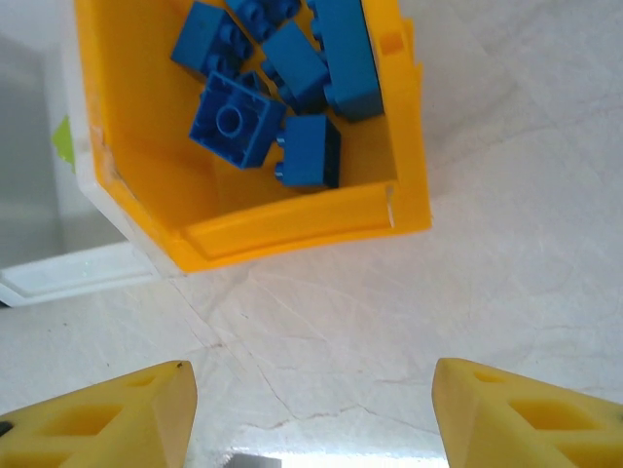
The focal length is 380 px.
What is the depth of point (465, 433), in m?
0.076
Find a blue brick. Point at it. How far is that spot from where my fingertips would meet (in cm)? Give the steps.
Where the fingertips would meet: pixel (313, 379), depth ≈ 9.3 cm
Blue brick: pixel (237, 124), depth ≈ 17.1 cm
Ahead = object depth - fingertip depth = 17.1 - 9.3 = 7.8 cm
Right of the fingertips ≈ -3.3 cm
Down from the fingertips ≈ -8.5 cm
Total distance = √(ahead² + right² + down²) = √(7.8² + (-3.3)² + (-8.5)²) = 12.0 cm
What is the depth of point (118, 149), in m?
0.149
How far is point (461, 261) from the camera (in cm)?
18.1
